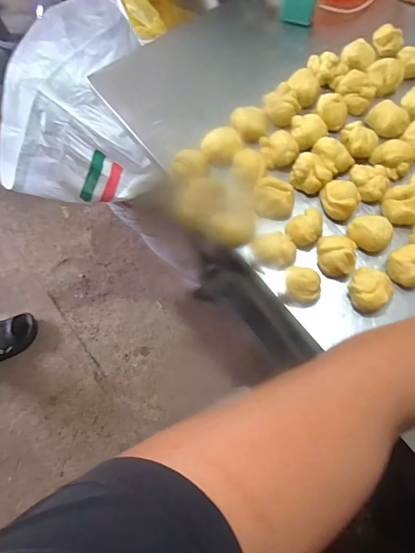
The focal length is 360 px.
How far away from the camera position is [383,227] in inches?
15.25

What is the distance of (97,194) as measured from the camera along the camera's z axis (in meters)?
0.775

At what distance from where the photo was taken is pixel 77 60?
2.181 ft

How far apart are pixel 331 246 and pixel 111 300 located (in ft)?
3.325

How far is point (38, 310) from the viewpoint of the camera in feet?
4.132

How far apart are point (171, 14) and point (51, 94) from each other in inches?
24.54

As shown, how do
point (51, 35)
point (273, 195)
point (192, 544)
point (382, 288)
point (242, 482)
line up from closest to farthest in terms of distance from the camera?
point (192, 544) < point (242, 482) < point (382, 288) < point (273, 195) < point (51, 35)

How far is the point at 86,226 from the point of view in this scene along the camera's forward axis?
1.416 metres

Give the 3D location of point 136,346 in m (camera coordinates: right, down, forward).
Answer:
(-0.229, 0.237, 1.190)

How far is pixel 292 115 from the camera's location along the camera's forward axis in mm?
476

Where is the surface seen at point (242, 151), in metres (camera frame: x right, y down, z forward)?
(0.042, -0.140, 0.442)

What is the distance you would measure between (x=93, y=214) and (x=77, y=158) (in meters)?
0.714

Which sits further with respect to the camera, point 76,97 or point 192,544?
point 76,97

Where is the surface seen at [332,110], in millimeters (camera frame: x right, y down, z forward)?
(157, -201, 472)

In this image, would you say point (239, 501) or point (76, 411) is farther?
point (76, 411)

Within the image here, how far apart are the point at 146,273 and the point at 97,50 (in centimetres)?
71.9

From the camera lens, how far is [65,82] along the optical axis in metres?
0.663

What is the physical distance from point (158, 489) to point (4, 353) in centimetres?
119.7

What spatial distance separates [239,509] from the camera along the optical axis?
0.484 ft

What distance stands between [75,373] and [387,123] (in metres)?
1.064

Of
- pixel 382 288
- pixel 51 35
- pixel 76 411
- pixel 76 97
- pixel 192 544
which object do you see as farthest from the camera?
pixel 76 411

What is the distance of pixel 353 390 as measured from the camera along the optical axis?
7.77 inches

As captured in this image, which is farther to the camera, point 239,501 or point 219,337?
point 219,337
